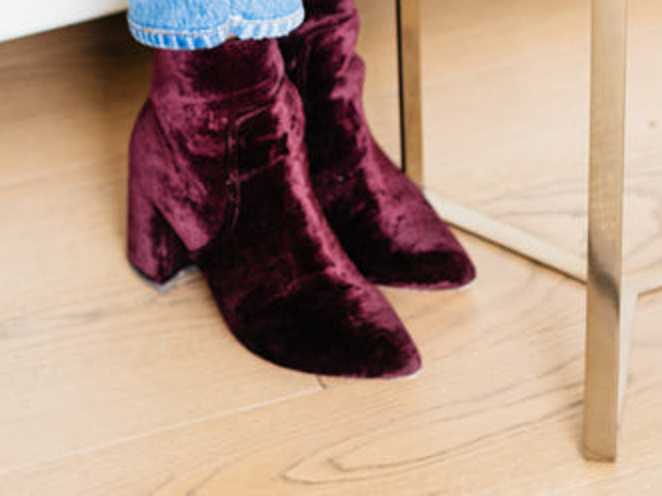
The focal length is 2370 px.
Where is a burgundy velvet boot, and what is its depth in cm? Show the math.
Location: (253, 217)
Edges: (157, 53), (349, 377)
Size in the image = sqrt((349 - 157)**2 + (377 - 53)**2) = 377 px
Physical size ~ 29.4 cm
Distance = focal length * physical size / size in the image = 2370 * 29.4 / 377 = 184.8 cm
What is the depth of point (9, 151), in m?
2.10
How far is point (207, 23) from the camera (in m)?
1.74
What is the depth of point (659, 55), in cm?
222.5
